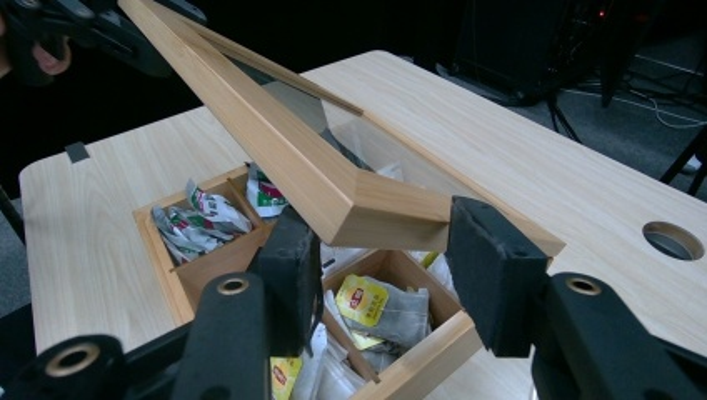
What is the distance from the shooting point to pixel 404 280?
268 mm

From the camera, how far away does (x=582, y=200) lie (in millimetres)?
395

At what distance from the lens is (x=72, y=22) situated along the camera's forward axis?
0.20 m

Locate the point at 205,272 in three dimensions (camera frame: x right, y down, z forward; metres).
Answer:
(-0.108, 0.054, 0.266)

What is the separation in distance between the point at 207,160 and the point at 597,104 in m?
1.90

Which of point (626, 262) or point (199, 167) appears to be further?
point (199, 167)

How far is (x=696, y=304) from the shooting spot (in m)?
0.30

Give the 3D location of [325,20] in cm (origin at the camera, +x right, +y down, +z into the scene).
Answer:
(-10.3, -68.9, 139.0)

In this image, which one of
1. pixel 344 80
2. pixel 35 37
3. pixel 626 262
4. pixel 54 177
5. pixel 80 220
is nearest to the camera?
pixel 35 37

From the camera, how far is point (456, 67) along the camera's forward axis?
1.83 metres

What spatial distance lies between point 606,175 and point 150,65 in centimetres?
47.2

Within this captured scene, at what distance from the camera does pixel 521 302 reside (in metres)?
0.07

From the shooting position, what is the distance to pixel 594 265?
0.33 metres

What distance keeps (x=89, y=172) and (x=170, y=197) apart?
0.23 metres

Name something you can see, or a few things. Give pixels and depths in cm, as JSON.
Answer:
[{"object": "yellow packet", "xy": [361, 300], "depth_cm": 24.3}]

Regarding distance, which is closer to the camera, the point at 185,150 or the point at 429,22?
the point at 185,150

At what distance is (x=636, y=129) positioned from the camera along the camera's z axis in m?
1.57

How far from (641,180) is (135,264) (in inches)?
21.80
